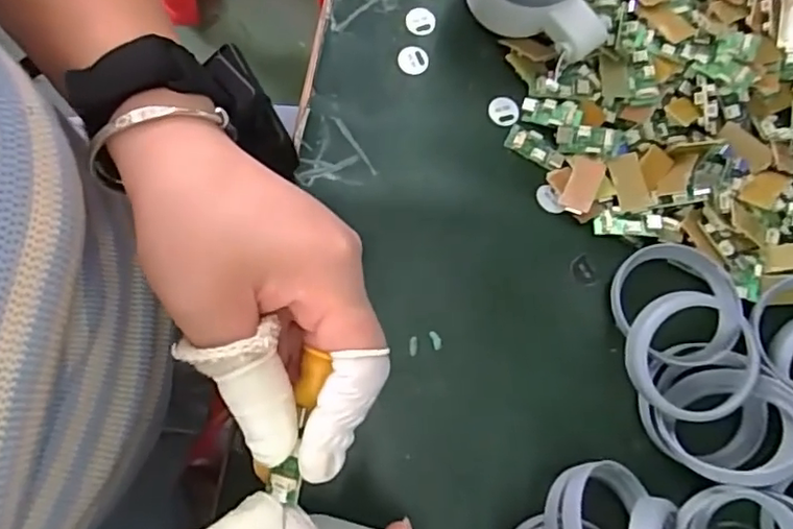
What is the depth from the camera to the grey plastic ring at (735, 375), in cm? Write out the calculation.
Opposite edges: (624, 356), (758, 356)
True size across the view ≈ 6.4 cm
Size in the image = 758 − 624 = 134 px
Focal length ≈ 630 px
Distance from the camera = focal length × true size ÷ size in the image = 630 × 6.4 ÷ 134 = 30.1 cm
